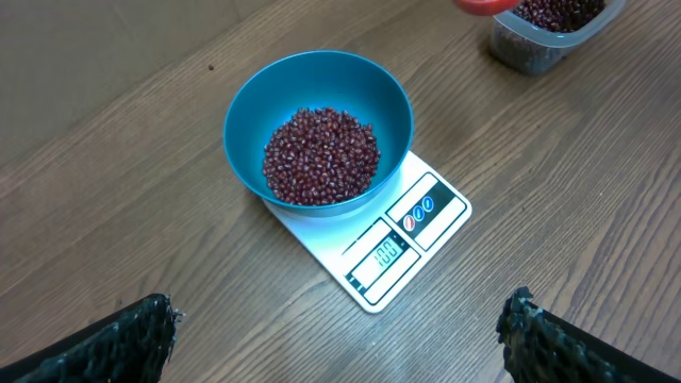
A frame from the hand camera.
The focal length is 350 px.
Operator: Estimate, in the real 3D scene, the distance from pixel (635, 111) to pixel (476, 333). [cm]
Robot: 33.4cm
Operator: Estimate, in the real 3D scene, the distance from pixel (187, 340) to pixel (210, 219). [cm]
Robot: 12.3cm
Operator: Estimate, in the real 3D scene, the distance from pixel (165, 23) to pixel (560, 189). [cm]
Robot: 52.2cm
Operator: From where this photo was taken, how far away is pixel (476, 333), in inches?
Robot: 12.4in
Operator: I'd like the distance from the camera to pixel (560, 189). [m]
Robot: 0.370m
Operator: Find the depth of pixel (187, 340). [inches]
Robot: 12.8in
